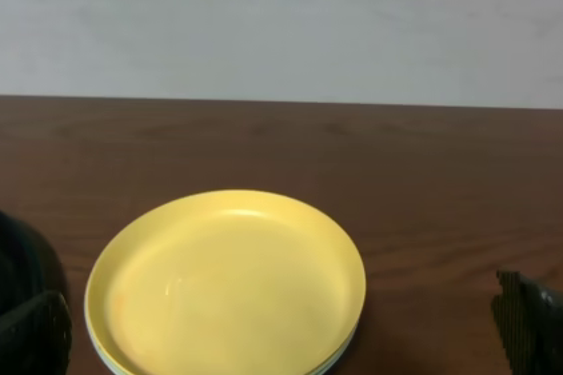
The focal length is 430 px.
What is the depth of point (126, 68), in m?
0.594
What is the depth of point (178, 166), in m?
0.462
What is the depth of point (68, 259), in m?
0.338
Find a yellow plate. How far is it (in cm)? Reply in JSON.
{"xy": [226, 290], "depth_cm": 30.9}
